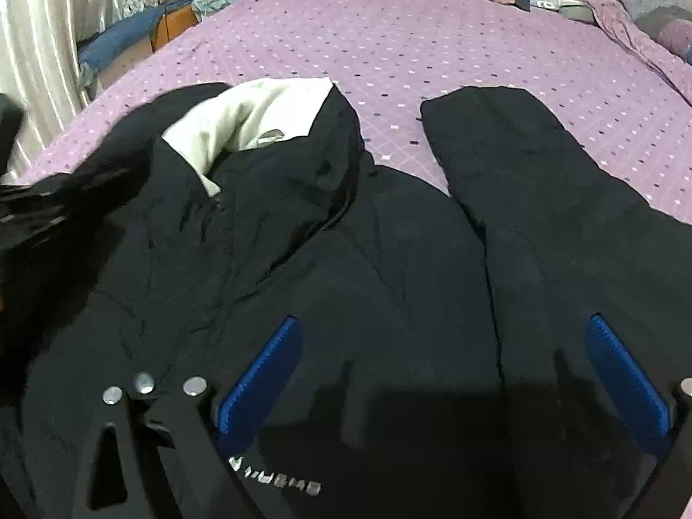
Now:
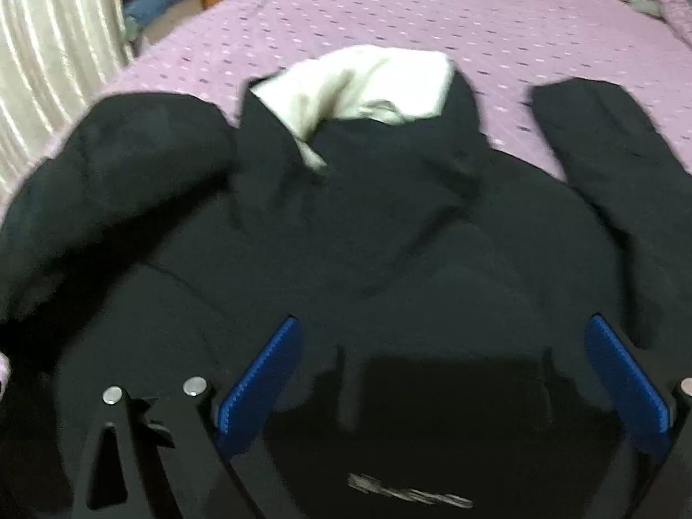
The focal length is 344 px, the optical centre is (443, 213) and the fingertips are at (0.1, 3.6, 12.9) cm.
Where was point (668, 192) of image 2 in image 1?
[564, 186]
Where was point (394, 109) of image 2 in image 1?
[285, 136]
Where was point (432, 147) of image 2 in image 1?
[296, 165]
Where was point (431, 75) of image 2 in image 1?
[313, 102]
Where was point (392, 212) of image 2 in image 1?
[262, 227]
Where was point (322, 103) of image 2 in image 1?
[220, 137]
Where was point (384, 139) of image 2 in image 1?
[259, 162]
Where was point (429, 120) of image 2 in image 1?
[296, 140]
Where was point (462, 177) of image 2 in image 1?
[324, 190]
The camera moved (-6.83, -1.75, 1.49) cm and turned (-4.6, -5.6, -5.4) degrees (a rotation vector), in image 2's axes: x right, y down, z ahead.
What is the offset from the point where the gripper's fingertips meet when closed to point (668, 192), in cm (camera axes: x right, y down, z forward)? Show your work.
Same point in image 1: (564, 186)
Lens distortion: too large to triangulate
Depth by eye: about 23.8 cm
Right of the camera: about 18.5 cm
Down from the camera: about -1.7 cm
Offset = (right, down, depth) - fingertips = (18.5, -1.7, 23.8) - (0.1, 3.6, 12.9) = (18.4, -5.3, 10.9) cm
Is that point where the fingertips would close? no
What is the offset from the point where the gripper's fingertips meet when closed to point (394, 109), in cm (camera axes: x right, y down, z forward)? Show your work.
Same point in image 1: (285, 136)
Lens distortion: too large to triangulate
Depth by eye: about 28.0 cm
Right of the camera: about -4.1 cm
Down from the camera: about -8.8 cm
Offset = (right, down, depth) - fingertips = (-4.1, -8.8, 28.0) - (0.1, 3.6, 12.9) = (-4.2, -12.4, 15.1) cm
Is that point where the fingertips would close? no
